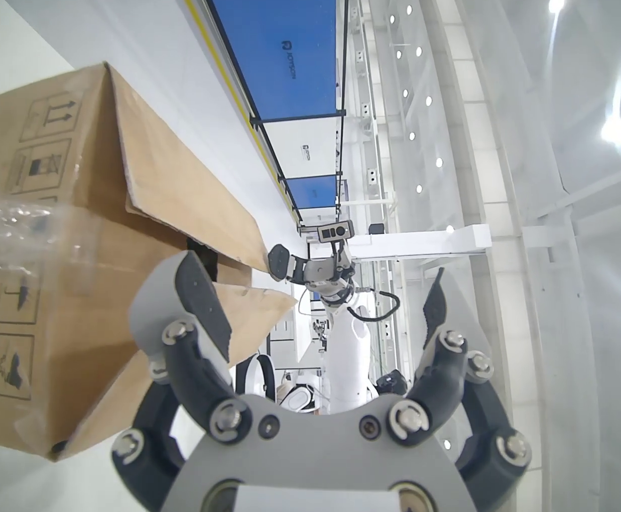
Of the surface at column 119, row 69 and the surface at column 292, row 131, the one in front from the camera's view is the surface at column 119, row 69.
The camera's distance to the surface at column 175, row 38 comes out to 1.49 m.
Measured from the camera, the surface at column 326, row 178 is 4.27 m away.
Of the surface at column 435, row 409 and the surface at column 338, row 97, the more distant from the viewpoint is the surface at column 338, row 97.
The straight-line distance between the surface at column 119, row 69 and the surface at column 292, row 131 is 2.31 m.
